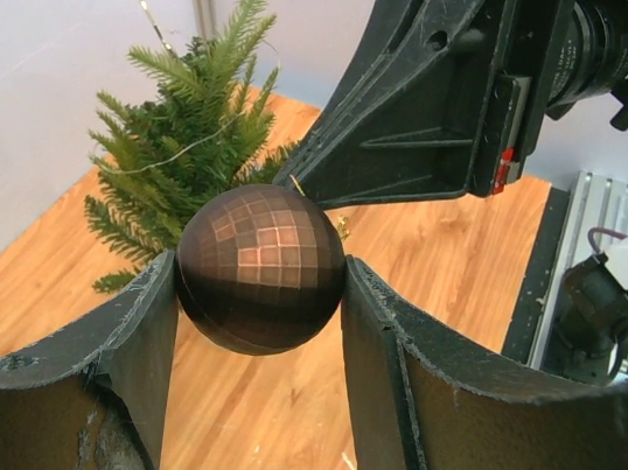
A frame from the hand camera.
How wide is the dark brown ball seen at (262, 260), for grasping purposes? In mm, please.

42 millimetres

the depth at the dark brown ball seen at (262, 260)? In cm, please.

12.2 centimetres

